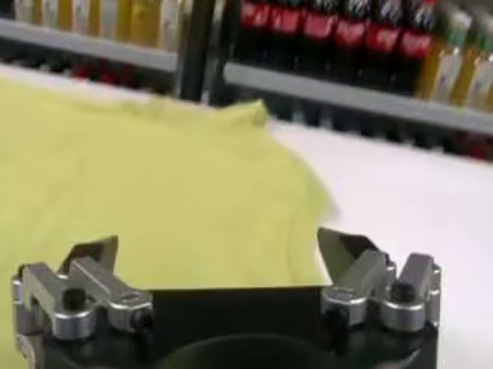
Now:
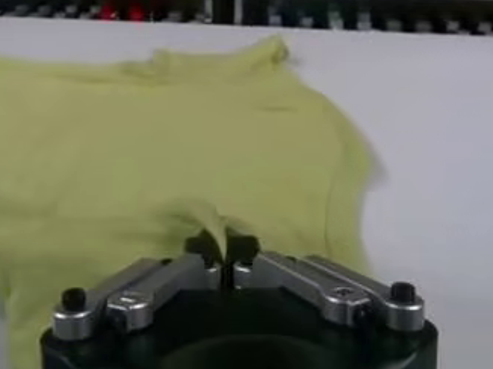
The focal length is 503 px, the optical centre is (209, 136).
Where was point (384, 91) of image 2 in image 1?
[324, 188]
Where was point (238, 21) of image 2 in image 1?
[205, 104]
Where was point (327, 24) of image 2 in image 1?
[291, 120]
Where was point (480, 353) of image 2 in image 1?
out of view
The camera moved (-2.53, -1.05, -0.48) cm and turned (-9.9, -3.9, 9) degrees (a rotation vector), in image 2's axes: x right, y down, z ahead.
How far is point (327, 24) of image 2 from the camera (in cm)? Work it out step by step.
Match in image 1: (291, 120)
Lens distortion: small
With the camera's turn undone = (291, 120) rotated by (9.9, 3.9, -9) degrees = (318, 15)
Shift in x = 318 - 327 = -9 px, too small to triangulate
Estimated depth: about 124.1 cm
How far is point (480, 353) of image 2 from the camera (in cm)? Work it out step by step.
Match in image 1: out of view, so can't triangulate
Estimated depth: about 26.6 cm
